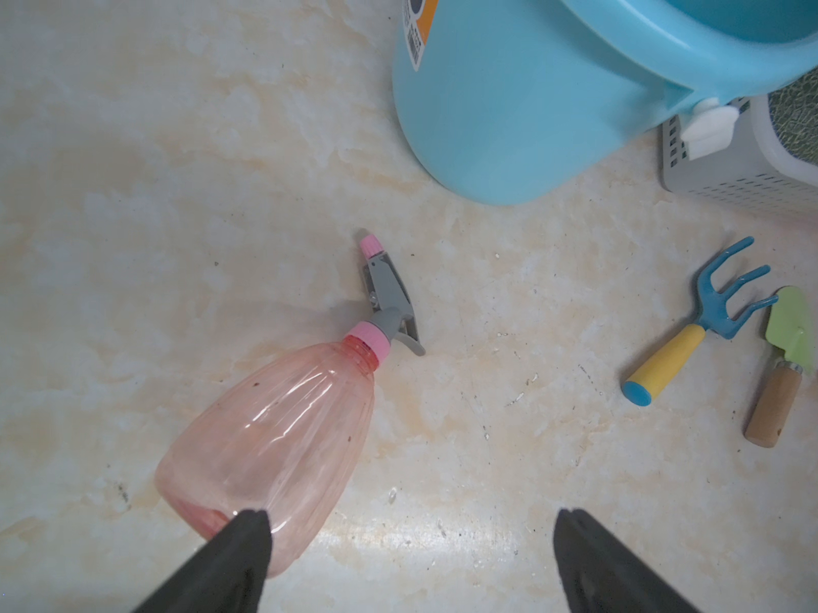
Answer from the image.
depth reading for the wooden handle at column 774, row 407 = 13 in
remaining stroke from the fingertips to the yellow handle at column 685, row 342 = 8 in
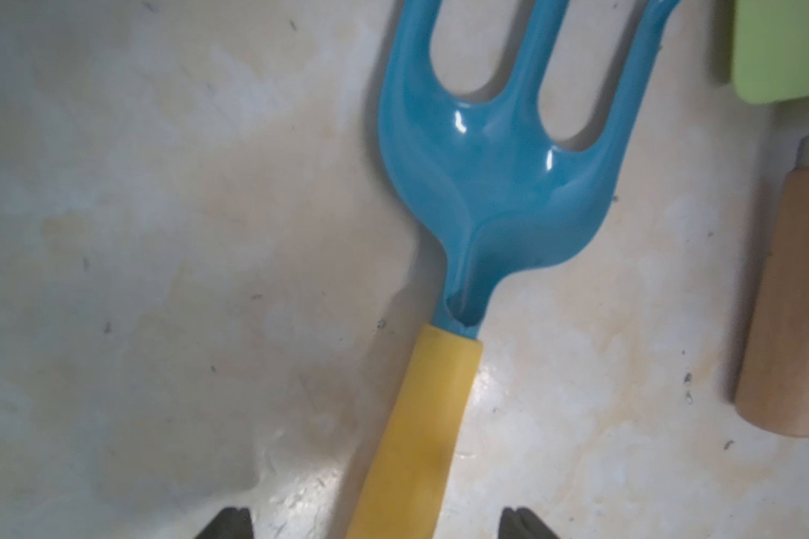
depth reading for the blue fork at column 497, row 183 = 4 in
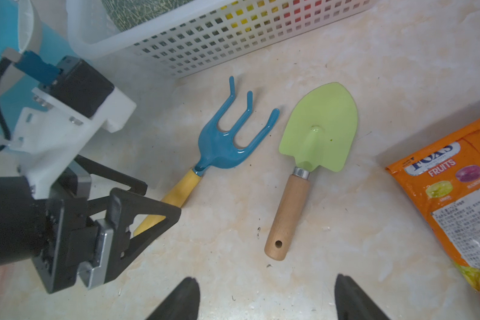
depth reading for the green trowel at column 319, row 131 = 8 in
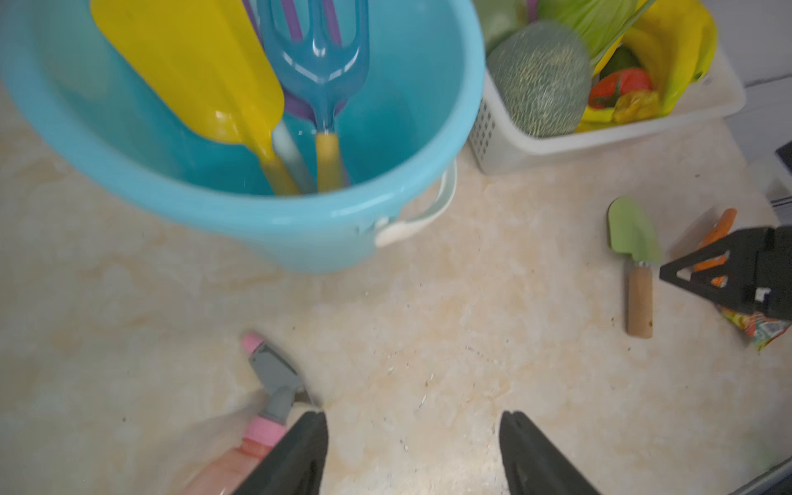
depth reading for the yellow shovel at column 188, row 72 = 6 in
